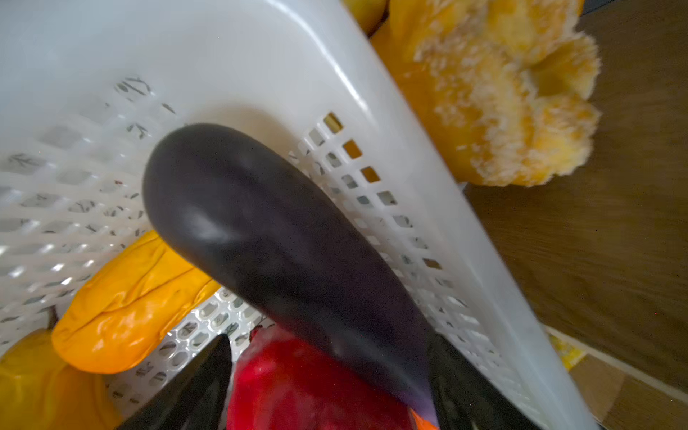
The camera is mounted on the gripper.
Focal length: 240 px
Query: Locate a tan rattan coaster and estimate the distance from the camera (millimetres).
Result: No tan rattan coaster visible.
Query: The surface at (259, 207) and the surface at (482, 168): which is further from the camera?
Result: The surface at (482, 168).
Query: i need the depth for the white basket at (259, 55)
Result: 75 mm.
Query: Give the pixel coordinates of a purple eggplant.
Result: (283, 243)
